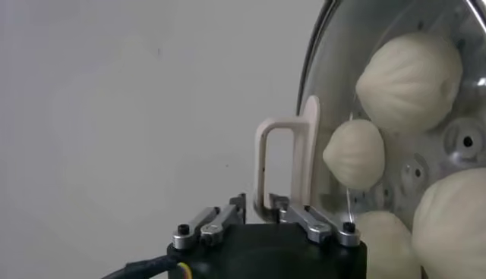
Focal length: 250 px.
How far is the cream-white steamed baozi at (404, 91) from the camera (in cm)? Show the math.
Real size ≈ 7.3 cm
Opposite edges: (390, 130), (427, 34)
Size in the image = √((427 − 390)² + (130 − 34)²) = 103 px
Depth = focal length × real size ÷ size in the image = 250 × 7.3 ÷ 103 = 17.7 cm
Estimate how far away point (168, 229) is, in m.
0.555
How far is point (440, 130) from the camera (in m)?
0.183
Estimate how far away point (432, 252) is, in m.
0.131
